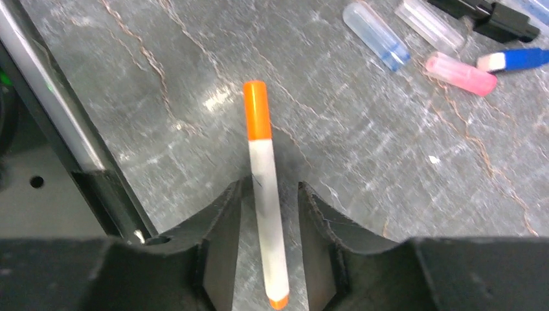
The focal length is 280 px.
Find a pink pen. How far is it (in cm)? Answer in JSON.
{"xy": [447, 69], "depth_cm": 15.5}
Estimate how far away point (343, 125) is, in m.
0.160
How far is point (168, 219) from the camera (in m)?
0.152
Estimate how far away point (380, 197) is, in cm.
16.6
